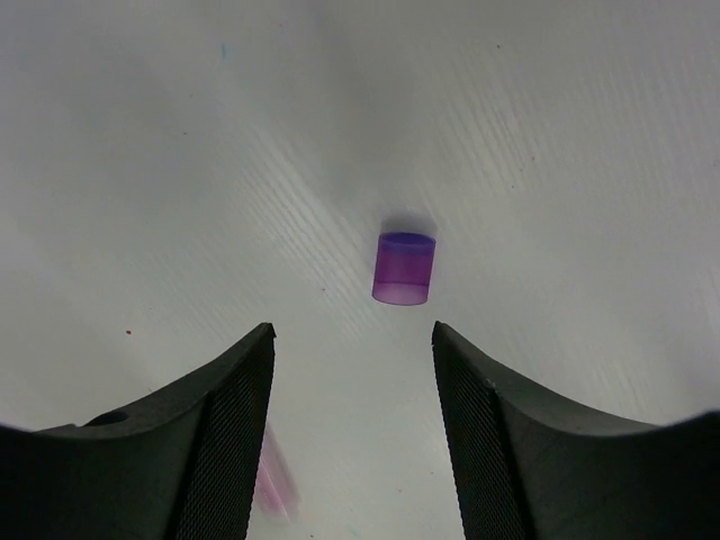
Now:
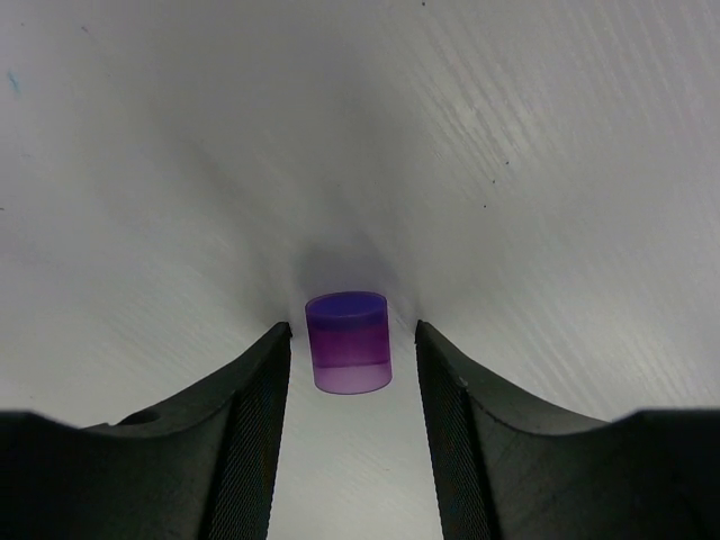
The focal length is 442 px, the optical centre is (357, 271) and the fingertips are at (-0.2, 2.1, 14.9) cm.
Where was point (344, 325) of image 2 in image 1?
[407, 251]
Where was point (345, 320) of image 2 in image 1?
[409, 247]
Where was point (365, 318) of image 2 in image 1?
[420, 250]
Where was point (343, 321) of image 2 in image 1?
[407, 247]
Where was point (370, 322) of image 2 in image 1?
[423, 253]
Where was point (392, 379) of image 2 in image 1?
[427, 301]
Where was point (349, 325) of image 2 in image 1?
[408, 253]
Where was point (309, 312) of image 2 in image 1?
[381, 239]
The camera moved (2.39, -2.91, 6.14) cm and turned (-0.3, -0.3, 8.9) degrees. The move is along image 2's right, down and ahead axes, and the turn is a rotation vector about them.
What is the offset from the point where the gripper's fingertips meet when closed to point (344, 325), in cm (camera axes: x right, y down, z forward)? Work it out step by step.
Match in image 1: (407, 251)
Lens distortion: small
Corrected for the turn = (407, 251) rotated by (0.3, 0.3, -8.9) degrees = (405, 241)
Disparity in y = 241 - 325 = -84 px
Pixels from centre = 241 - 271 = -30 px
Depth = (focal length * move down - pixels from centre * move ahead) / disparity = (442 * (-2.91) - (-30) * 6.14) / (-84) = (-1286.22 - (-184.2)) / (-84) = -1102.02 / (-84) = 13.1 cm
Right of the camera = (x - centre x) * depth / focal length = (344 - 357) * 13.1 / 442 = -0.4 cm
Down from the camera = (y - centre y) * depth / focal length = (325 - 271) * 13.1 / 442 = 1.6 cm
From the fingertips = (right, down, depth) - fingertips = (-0.4, 1.6, 13.1) - (-0.2, 2.1, 14.9) = (-0.2, -0.5, -1.8) cm
If I closed now, would that point be between the fingertips? maybe
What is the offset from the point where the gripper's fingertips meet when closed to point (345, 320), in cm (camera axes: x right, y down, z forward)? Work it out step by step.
Match in image 1: (409, 247)
Lens distortion: small
Corrected for the turn = (409, 247) rotated by (0.3, 0.3, -8.9) degrees = (407, 237)
Disparity in y = 237 - 320 = -83 px
Pixels from centre = 237 - 271 = -34 px
Depth = (focal length * move down - pixels from centre * move ahead) / disparity = (442 * (-2.91) - (-34) * 6.14) / (-83) = (-1286.22 - (-208.76)) / (-83) = -1077.46 / (-83) = 13.0 cm
Right of the camera = (x - centre x) * depth / focal length = (345 - 357) * 13.0 / 442 = -0.4 cm
Down from the camera = (y - centre y) * depth / focal length = (320 - 271) * 13.0 / 442 = 1.4 cm
From the fingertips = (right, down, depth) - fingertips = (-0.4, 1.4, 13.0) - (-0.2, 2.1, 14.9) = (-0.2, -0.7, -1.9) cm
If I closed now, would that point be between the fingertips? no
